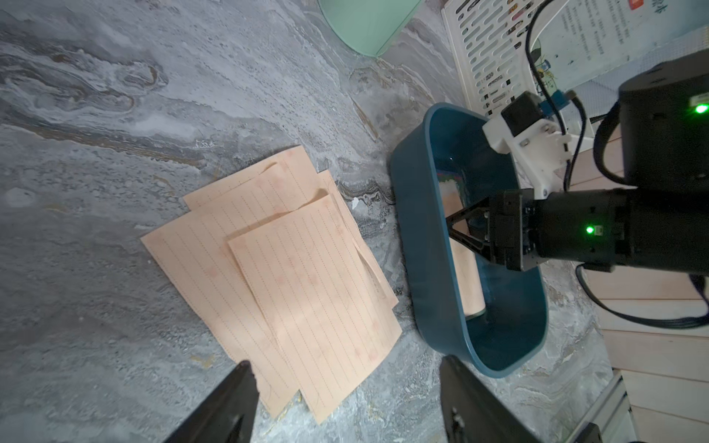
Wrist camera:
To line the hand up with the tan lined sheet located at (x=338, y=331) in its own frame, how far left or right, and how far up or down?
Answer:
0.8 cm left, 7.9 cm down
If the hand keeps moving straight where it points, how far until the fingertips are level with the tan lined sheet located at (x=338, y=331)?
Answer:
About 8.6 cm
